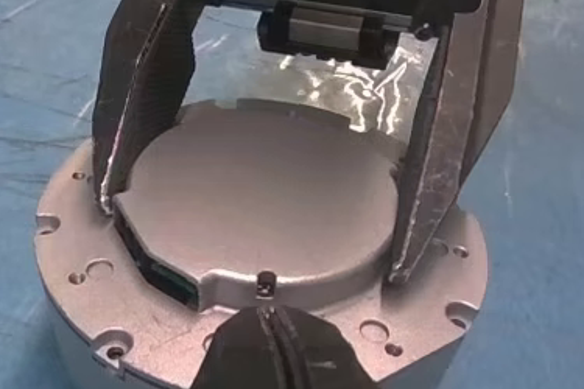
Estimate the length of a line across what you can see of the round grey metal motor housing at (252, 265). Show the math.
Actual size ≈ 8.9 cm
Edges: (47, 291), (483, 238)
Size in the image = √((483 - 47)² + (291 - 238)²) = 439 px
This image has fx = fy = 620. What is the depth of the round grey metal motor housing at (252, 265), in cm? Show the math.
Depth = focal length × actual size / size in the image = 620 × 8.9 / 439 = 12.6 cm
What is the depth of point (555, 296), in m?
0.168
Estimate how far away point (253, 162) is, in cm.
13.0
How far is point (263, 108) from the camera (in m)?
0.146
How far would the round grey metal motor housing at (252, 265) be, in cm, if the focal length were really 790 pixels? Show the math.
Depth = focal length × actual size / size in the image = 790 × 8.9 / 439 = 16.0 cm
